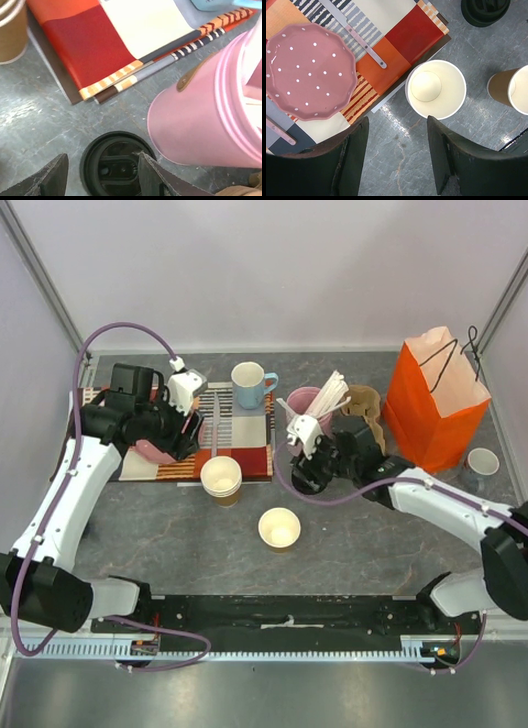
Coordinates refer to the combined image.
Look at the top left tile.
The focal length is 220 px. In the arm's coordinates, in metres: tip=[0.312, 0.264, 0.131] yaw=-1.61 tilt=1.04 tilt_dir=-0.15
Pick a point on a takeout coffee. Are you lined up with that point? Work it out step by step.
Takeout coffee: pixel (118, 171)
Spot straight below the gripper: (88, 163)
Offset right in the image: about 0.032 m
Offset up in the image: about -0.009 m
Image right, in the arm's axes = (cos(yaw), sin(yaw)) = (cos(-1.61), sin(-1.61)) = (-0.039, -0.999)
Image up, in the arm's axes = (-sin(yaw), cos(yaw)) = (0.999, -0.039)
Move = offset right * image right + offset up * image up = 0.032 * (-0.039, -0.999) + (-0.009) * (0.999, -0.039) = (-0.010, -0.032) m
Target = tip + move = (0.312, 0.264) + (-0.010, -0.032) = (0.302, 0.232) m
Distance to move = sqrt((-0.010)^2 + (-0.032)^2) = 0.034 m
Lined up (within 0.02 m)? 0.034 >= 0.02, so no
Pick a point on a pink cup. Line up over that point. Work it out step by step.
Pink cup: pixel (221, 106)
Spot straight below the gripper: (88, 163)
Offset right in the image: about 0.076 m
Offset up in the image: about 0.035 m
Image right, in the arm's axes = (cos(yaw), sin(yaw)) = (cos(-1.61), sin(-1.61)) = (-0.039, -0.999)
Image up, in the arm's axes = (-sin(yaw), cos(yaw)) = (0.999, -0.039)
Move = offset right * image right + offset up * image up = 0.076 * (-0.039, -0.999) + 0.035 * (0.999, -0.039) = (0.032, -0.077) m
Target = tip + move = (0.312, 0.264) + (0.032, -0.077) = (0.344, 0.187) m
Distance to move = sqrt(0.032^2 + (-0.077)^2) = 0.083 m
Lined up already (within 0.02 m)? 0.083 >= 0.02, so no
